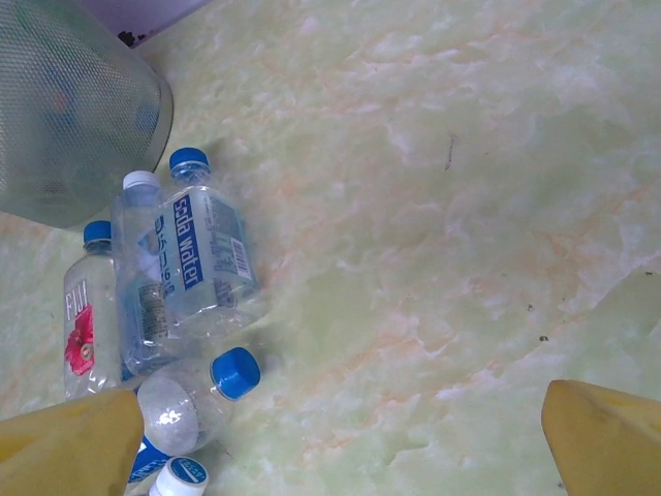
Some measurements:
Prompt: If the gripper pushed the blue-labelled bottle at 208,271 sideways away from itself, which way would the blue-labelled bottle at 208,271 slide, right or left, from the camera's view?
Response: left

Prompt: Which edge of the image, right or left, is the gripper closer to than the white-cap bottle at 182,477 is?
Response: right

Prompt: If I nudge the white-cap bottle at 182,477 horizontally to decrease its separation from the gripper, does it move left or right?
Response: right

